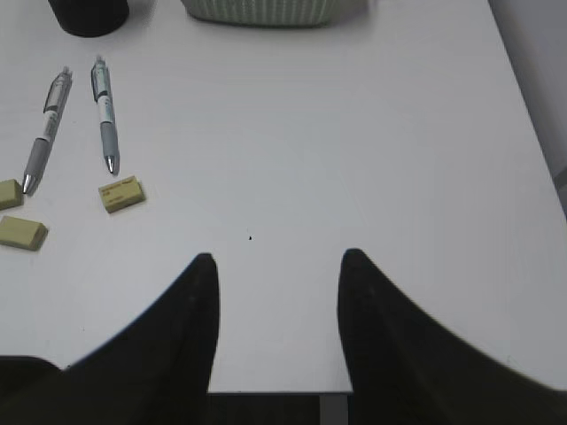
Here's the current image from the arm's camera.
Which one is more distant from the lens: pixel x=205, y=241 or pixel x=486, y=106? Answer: Pixel x=486, y=106
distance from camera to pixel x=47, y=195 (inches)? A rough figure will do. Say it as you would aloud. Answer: Fourteen inches
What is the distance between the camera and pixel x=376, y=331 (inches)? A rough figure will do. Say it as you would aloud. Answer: Three inches
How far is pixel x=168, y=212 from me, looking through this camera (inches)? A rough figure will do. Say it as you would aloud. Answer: Fourteen inches
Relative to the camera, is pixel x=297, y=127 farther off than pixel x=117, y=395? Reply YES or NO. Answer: YES
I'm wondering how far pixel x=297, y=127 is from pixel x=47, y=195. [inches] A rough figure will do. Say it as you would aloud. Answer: Nine inches
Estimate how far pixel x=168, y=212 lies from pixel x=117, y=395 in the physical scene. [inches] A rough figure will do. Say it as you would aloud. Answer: Twelve inches
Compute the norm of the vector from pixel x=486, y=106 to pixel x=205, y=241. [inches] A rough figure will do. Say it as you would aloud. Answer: Twelve inches
